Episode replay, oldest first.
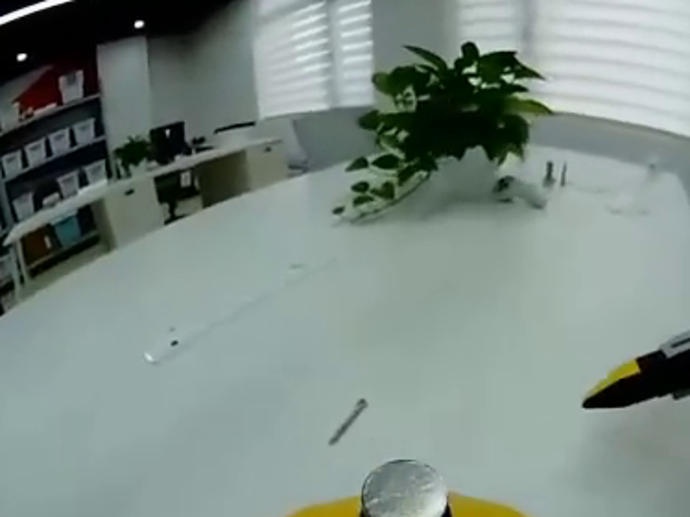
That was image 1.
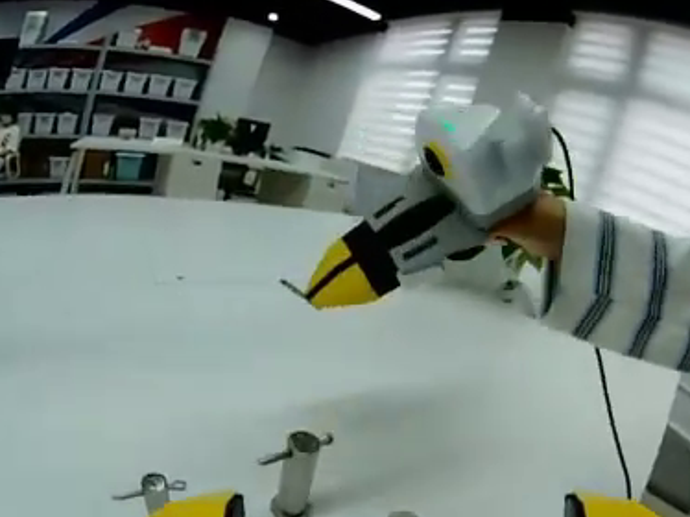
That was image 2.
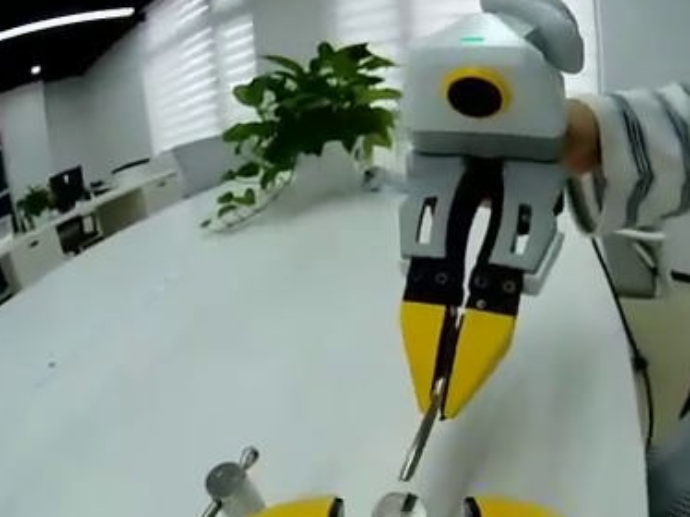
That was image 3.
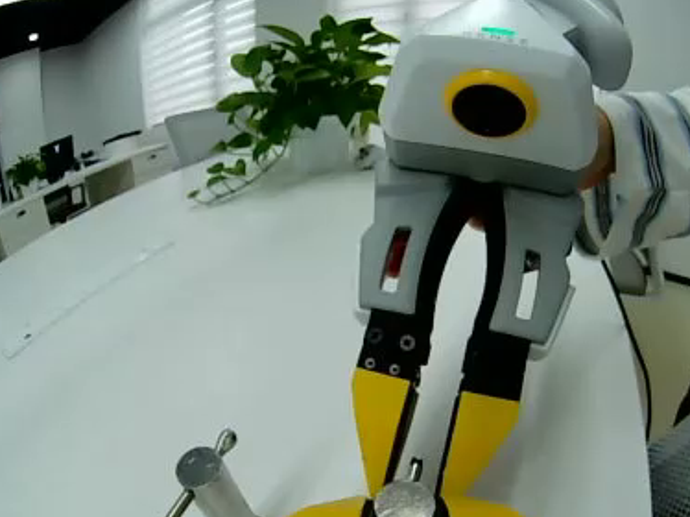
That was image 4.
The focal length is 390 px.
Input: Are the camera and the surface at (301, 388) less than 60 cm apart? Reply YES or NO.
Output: YES.
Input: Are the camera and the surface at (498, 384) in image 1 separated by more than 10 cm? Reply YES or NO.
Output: YES.
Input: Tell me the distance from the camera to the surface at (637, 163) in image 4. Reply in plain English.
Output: As far as I can tell, the surface at (637, 163) in image 4 is 16.6 cm from the camera.
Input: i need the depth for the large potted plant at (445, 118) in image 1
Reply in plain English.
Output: The estimated depth of the large potted plant at (445, 118) in image 1 from the camera is 75.6 cm.
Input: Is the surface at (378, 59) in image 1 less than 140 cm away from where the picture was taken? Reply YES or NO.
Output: NO.
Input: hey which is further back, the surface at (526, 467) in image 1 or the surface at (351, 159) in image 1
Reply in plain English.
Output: Between the surface at (526, 467) in image 1 and the surface at (351, 159) in image 1, the greater distance from the camera belongs to the surface at (351, 159) in image 1.
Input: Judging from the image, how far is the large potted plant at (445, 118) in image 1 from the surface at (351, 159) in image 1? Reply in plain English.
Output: distance from the large potted plant at (445, 118) in image 1 to the surface at (351, 159) in image 1 is roughly 75.5 cm
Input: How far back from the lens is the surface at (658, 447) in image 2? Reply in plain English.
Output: Measured from the camera, the surface at (658, 447) in image 2 is 37.2 cm away.
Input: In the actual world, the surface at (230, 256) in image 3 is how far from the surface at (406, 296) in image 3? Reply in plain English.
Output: The distance from the surface at (230, 256) in image 3 to the surface at (406, 296) in image 3 is 49.1 cm.
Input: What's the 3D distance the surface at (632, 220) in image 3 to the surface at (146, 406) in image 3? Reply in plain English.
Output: The segment joining the surface at (632, 220) in image 3 and the surface at (146, 406) in image 3 has a length of 40.5 cm.
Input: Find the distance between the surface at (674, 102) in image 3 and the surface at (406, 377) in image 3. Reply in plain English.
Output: The straight-line distance between the surface at (674, 102) in image 3 and the surface at (406, 377) in image 3 is 29.2 cm.
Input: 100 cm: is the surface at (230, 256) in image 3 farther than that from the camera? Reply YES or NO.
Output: NO.
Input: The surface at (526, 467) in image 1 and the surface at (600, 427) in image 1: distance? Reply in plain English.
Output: A string stretched from the surface at (526, 467) in image 1 to the surface at (600, 427) in image 1 would measure 8.0 cm.
